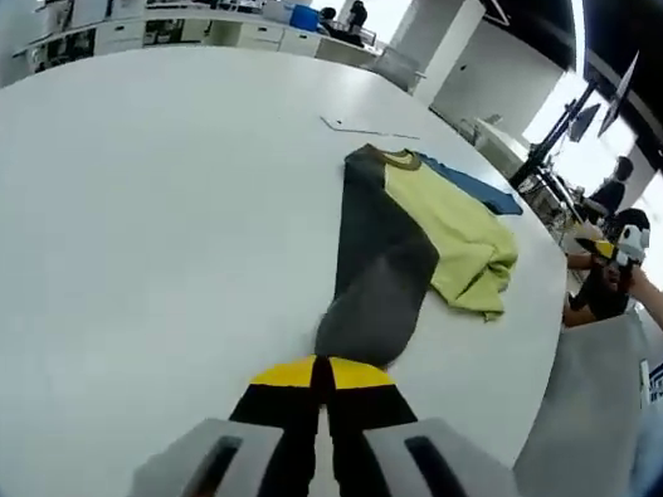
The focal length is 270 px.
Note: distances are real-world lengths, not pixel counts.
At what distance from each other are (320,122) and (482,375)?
463 mm

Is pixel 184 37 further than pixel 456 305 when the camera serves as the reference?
Yes

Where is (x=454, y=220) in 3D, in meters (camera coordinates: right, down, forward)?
(0.195, -0.043, 0.387)

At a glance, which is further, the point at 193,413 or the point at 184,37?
the point at 184,37

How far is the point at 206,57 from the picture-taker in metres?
0.52

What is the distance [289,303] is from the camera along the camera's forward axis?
0.686 feet

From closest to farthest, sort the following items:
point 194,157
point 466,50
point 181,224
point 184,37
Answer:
point 181,224, point 194,157, point 184,37, point 466,50

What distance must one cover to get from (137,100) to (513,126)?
5.27 m

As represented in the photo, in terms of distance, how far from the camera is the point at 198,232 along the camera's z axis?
0.21m

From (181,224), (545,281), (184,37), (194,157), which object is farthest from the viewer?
(184,37)

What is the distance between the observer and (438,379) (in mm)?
214

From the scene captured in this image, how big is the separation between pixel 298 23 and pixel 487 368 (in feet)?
9.06

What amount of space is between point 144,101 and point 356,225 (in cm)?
40.0

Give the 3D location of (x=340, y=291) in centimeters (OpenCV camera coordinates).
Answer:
(0.8, 3.7, 22.9)

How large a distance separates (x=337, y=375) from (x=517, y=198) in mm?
941

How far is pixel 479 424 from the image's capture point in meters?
0.19

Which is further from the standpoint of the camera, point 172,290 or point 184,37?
point 184,37

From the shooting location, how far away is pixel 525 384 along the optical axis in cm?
24.9

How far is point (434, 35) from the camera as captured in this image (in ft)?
9.74

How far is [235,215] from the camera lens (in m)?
0.24

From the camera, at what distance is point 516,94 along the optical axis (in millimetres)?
3286

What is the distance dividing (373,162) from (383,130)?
199mm

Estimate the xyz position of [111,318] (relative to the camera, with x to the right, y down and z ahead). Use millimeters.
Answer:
(-158, 52, 138)
